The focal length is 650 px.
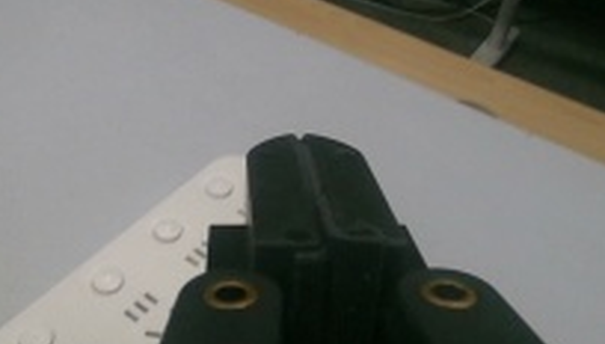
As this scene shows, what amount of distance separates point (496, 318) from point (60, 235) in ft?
1.066

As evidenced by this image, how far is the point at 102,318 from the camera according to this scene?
287mm

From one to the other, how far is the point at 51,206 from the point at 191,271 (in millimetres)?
111

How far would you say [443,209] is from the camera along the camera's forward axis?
1.373 feet

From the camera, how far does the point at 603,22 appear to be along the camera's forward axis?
2256 mm

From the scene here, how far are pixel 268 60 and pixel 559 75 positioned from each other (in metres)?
1.657

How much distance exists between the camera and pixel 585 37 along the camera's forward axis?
2.170 metres

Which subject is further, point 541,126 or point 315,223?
point 541,126

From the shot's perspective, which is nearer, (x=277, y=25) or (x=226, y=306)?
(x=226, y=306)

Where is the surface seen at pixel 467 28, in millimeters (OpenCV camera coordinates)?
(523, -465, 2130)

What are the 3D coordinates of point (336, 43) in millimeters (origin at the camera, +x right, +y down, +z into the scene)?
(29, -116, 582)

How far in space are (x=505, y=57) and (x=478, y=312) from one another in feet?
6.737

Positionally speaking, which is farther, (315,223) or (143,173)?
(143,173)

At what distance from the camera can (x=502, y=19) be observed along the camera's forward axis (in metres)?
1.930

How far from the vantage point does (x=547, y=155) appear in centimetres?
47.5

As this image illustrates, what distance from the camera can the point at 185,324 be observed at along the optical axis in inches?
2.59

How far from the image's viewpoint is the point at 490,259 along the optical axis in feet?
1.286

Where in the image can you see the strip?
[105,301]
